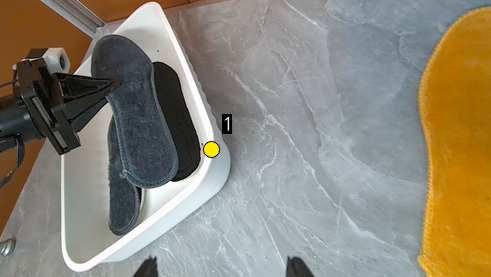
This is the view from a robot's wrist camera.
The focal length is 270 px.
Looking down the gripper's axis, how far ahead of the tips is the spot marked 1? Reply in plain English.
The remaining forward travel before the fingers are even with the spot marked 1 is 17.8 cm.
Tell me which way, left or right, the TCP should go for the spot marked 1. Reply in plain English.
For alignment with the spot marked 1, the direction of travel is left.
